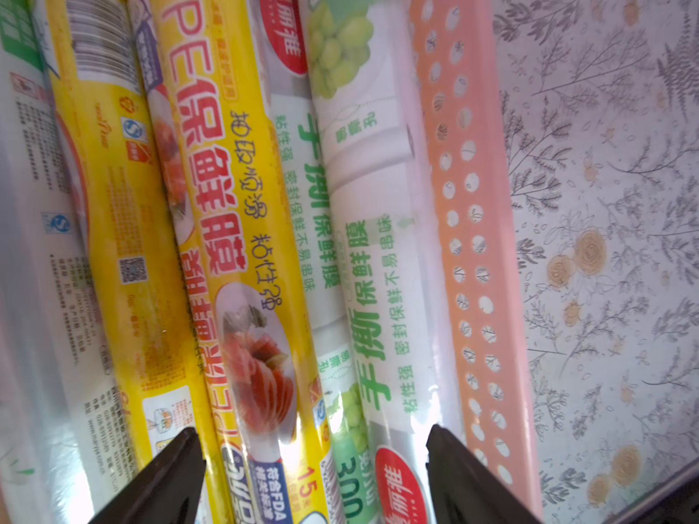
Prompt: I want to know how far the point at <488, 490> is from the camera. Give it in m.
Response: 0.068

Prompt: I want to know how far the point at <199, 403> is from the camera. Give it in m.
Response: 0.133

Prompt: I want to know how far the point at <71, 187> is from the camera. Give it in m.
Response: 0.116

